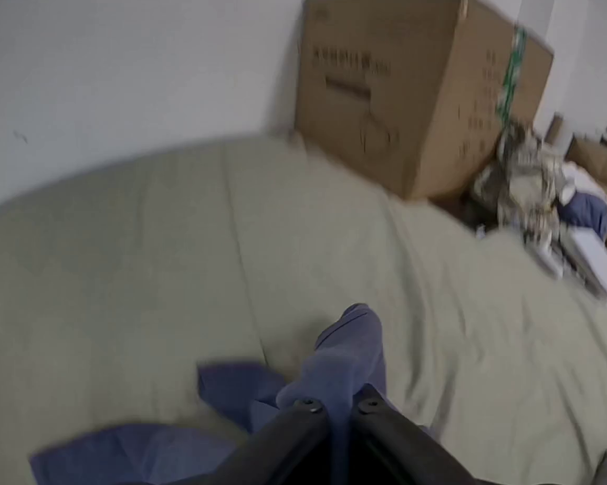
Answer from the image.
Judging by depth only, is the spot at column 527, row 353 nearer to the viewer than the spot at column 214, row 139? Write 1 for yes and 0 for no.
1
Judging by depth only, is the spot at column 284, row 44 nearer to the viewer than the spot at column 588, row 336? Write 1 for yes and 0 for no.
0
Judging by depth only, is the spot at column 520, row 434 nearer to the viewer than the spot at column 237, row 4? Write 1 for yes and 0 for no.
1
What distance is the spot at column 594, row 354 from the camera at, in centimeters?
30.3
